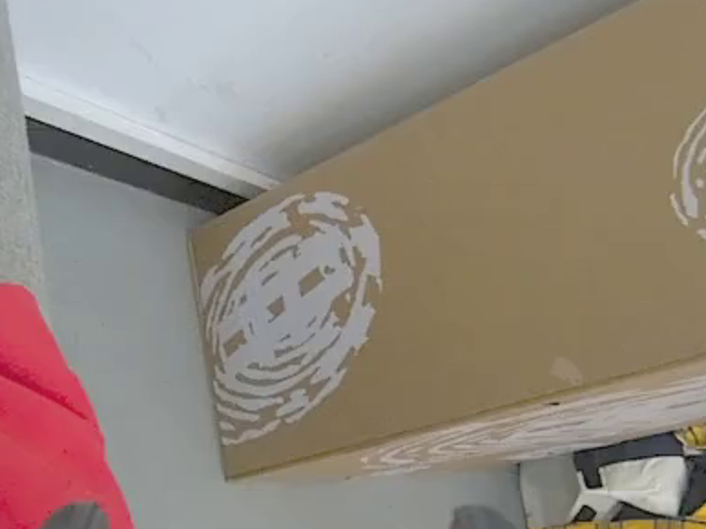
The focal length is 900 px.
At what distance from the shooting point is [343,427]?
2.309 ft

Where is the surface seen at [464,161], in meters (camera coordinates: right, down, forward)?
(0.082, -0.075, 0.708)

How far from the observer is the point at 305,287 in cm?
75.2

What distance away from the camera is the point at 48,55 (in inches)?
26.05

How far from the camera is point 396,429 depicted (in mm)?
682

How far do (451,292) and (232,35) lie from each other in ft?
0.809

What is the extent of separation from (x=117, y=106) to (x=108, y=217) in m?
0.092

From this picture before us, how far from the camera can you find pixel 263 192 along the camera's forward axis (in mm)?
879

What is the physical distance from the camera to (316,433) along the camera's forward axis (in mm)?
714

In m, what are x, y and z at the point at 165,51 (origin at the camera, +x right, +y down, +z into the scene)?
(-0.139, -0.153, 0.685)

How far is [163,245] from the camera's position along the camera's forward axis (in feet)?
2.633

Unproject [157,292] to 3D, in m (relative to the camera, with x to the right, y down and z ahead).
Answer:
(-0.170, 0.025, 0.778)

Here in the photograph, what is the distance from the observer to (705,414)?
2.898 ft

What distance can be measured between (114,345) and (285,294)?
14.8 cm

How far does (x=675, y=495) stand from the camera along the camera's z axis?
1.070m

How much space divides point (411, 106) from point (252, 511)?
0.381 metres
